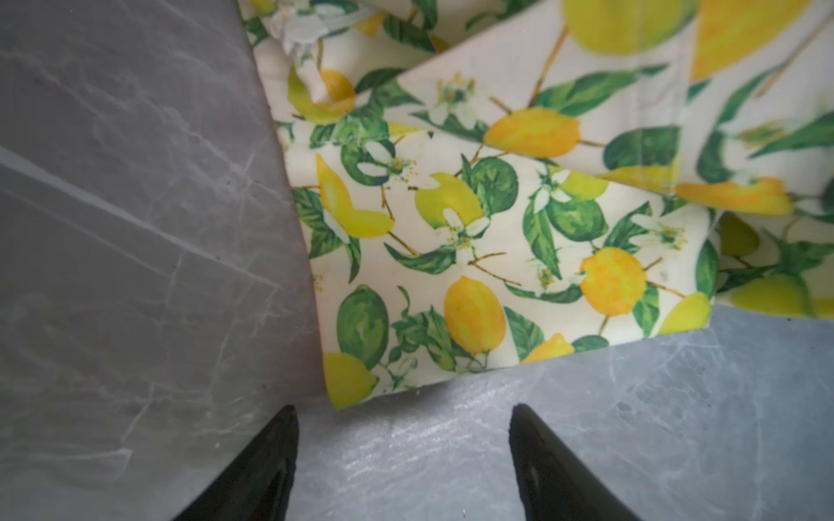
Looking at the image, does the cloth at 595,143 sit to the right of the end effector? Reply YES or NO. Answer: YES
How much farther forward along the tool axis is the cloth at 595,143 than the fingertips? A rough figure will do. Answer: Along the tool axis, the cloth at 595,143 sits beyond the tool tip by 2 centimetres.
Where is the cloth at 595,143 vertically relative to where my hand is pointing, in the wrist camera image? A rough figure will do. Answer: The gripper's vertical error to the cloth at 595,143, expressed in its own frame, is 8 centimetres up.
